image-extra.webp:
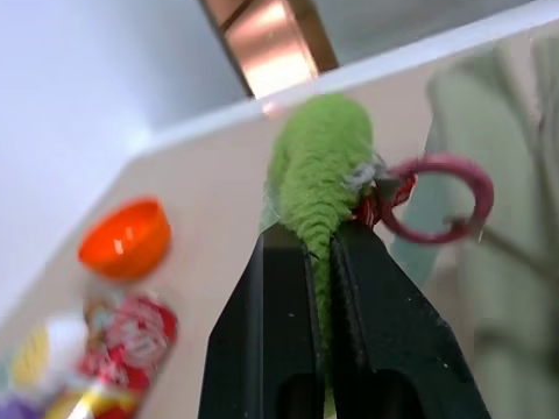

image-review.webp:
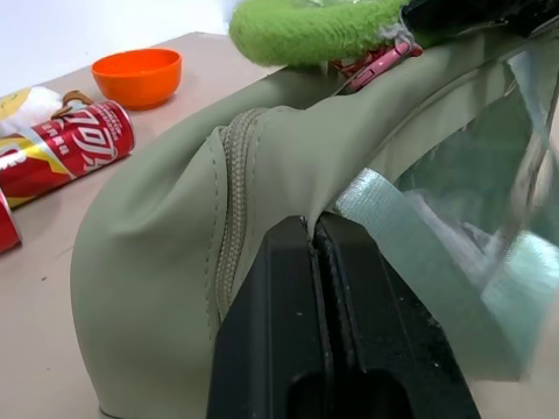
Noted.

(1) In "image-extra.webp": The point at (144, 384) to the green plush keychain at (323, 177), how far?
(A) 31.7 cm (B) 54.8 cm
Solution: A
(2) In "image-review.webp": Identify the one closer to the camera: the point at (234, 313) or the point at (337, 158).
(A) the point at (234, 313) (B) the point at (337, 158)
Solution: A
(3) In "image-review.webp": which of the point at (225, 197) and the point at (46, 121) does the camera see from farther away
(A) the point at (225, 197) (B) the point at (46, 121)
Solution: B
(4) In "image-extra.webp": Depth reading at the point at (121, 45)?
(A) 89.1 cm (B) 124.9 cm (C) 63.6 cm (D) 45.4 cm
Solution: A
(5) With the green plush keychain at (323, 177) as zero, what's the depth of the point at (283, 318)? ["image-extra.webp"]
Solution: -2.4 cm
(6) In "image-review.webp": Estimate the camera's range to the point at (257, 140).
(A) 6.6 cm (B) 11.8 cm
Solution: B
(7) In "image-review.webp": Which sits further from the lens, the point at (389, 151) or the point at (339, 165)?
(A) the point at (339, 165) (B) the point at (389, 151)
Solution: B
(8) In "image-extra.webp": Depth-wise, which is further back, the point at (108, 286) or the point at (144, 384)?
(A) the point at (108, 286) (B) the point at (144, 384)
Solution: A
